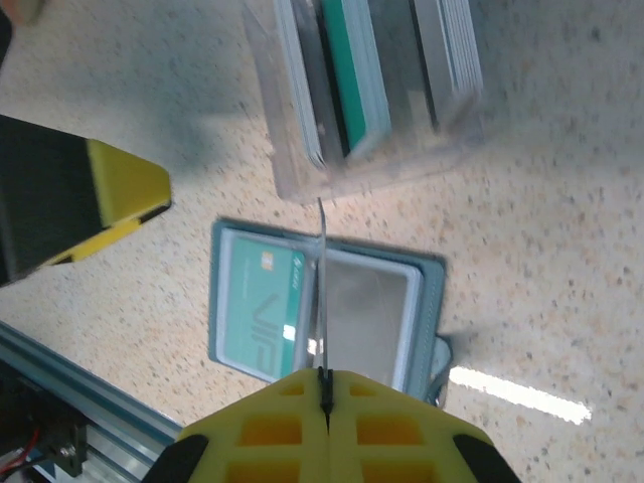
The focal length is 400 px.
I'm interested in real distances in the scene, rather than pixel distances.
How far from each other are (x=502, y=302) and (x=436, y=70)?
4.59 inches

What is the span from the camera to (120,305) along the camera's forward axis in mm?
346

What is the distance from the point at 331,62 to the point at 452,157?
0.074m

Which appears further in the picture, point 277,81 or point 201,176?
point 201,176

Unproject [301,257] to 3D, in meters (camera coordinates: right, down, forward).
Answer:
(-0.013, 0.007, 0.235)

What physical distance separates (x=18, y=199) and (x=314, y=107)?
0.119 m

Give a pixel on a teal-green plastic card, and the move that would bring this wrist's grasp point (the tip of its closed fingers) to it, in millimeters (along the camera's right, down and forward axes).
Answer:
(257, 312), offset (-44, 9, 162)

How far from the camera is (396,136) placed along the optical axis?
0.207 meters

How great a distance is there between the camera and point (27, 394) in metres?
0.427

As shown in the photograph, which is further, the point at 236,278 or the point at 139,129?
the point at 139,129

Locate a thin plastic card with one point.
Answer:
[322,282]

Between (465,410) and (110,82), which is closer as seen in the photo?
(465,410)

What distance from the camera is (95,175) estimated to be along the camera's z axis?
5.97 inches

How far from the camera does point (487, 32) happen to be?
0.181 meters

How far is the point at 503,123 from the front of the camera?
18.3cm

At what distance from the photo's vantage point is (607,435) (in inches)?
7.00

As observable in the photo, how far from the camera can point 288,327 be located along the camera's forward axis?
245 mm

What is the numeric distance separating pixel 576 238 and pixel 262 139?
0.181m

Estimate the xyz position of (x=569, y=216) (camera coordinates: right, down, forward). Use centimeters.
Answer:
(11.0, -1.3, 17.5)
